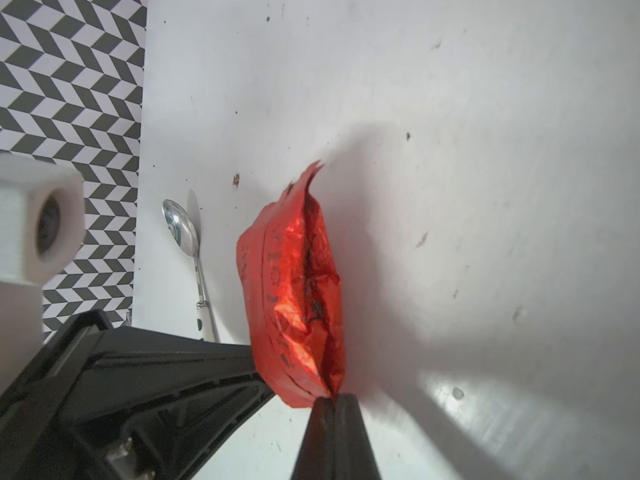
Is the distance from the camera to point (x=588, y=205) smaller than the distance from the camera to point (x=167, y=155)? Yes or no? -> Yes
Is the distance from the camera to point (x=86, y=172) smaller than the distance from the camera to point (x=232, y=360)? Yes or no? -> No
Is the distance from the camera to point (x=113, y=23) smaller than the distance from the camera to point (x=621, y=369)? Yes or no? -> No
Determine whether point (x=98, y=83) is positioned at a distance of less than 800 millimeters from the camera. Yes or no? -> Yes
